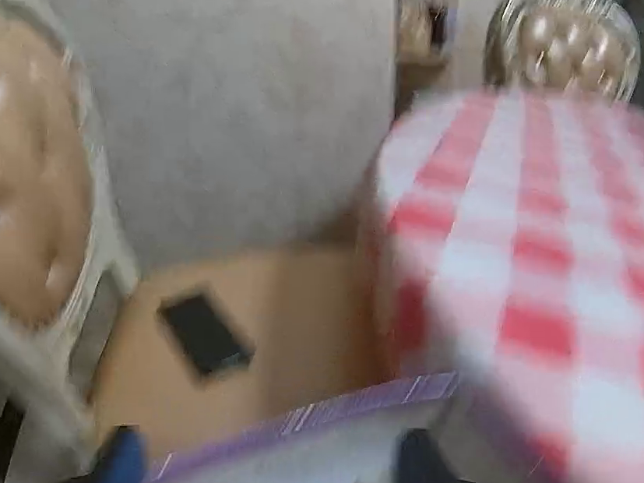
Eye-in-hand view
The dark phone is roughly 2.8 in across.
The range from the camera to the dark phone is 25.0 in.
